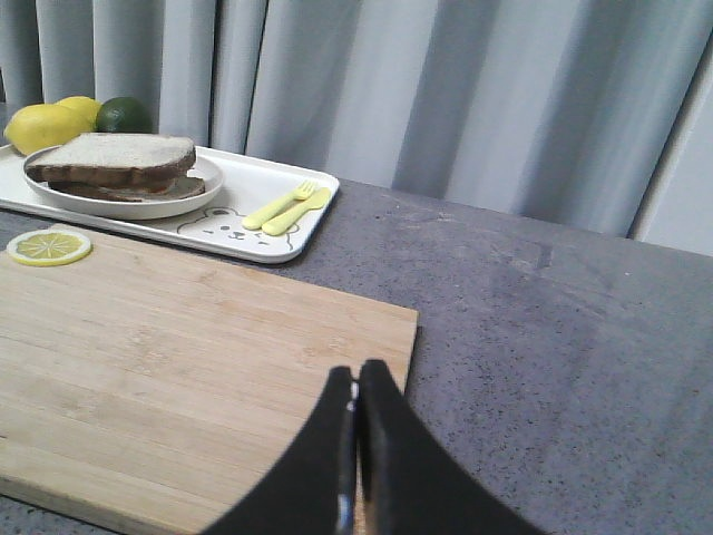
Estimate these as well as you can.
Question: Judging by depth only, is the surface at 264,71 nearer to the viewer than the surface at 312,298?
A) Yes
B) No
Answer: B

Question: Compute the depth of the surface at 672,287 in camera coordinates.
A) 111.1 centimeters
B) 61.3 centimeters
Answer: B

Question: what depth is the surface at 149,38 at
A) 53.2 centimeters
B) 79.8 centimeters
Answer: B

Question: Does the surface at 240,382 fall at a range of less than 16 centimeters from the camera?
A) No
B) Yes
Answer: A

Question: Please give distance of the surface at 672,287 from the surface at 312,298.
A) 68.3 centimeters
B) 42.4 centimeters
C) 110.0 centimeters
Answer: B

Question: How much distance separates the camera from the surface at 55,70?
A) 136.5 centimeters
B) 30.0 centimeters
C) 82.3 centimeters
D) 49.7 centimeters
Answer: C

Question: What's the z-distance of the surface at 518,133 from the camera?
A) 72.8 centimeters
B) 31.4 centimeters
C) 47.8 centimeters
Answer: A

